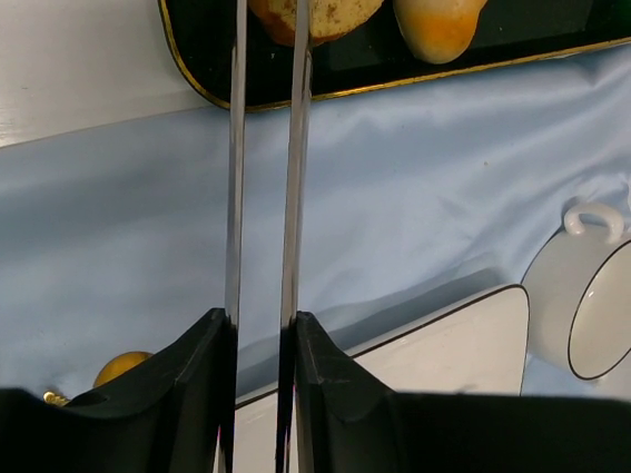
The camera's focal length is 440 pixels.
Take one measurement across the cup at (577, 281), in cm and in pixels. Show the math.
Physical size ≈ 12.2 cm
Endpoints: (577, 206), (577, 375)
Size in pixels = 375 - 206 = 169 px
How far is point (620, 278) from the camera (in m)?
0.329
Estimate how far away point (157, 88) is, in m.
0.174
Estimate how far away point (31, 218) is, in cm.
15.7
